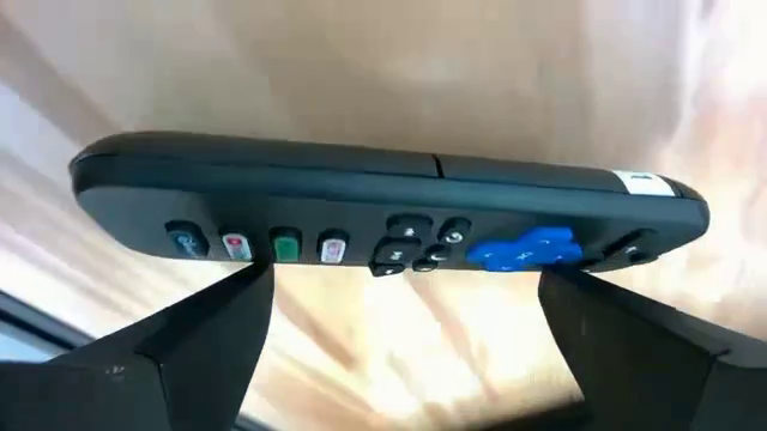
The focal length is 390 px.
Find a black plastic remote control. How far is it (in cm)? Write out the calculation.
Position in the image: (384, 205)
Edge pixels: (71, 186), (695, 239)
Apparent size = √((695 − 71)² + (239 − 186)²) = 626 px
True size ≈ 12.3 cm
Depth = focal length × true size ÷ apparent size = 390 × 12.3 ÷ 626 = 7.7 cm
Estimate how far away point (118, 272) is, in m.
0.113
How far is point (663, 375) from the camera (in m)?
0.068
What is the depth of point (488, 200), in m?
0.072
